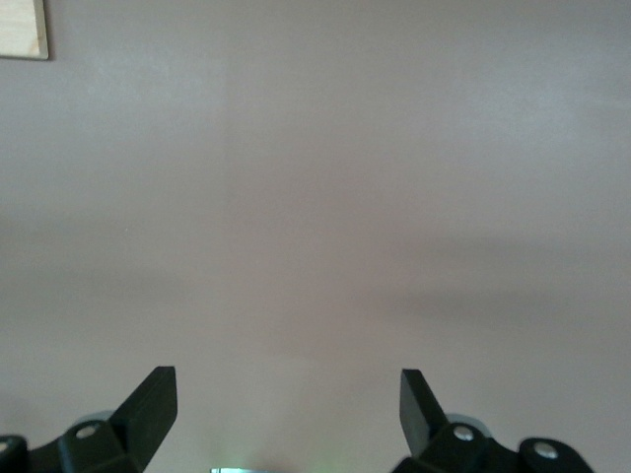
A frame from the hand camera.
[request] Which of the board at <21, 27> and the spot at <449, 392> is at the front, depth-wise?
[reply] board at <21, 27>
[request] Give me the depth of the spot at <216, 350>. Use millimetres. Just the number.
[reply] 591
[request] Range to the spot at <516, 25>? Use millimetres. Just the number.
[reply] 476
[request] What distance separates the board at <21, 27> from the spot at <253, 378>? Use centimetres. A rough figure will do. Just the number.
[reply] 57
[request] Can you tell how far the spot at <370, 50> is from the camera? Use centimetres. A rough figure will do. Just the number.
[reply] 49
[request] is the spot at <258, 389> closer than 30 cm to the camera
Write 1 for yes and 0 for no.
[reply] 0
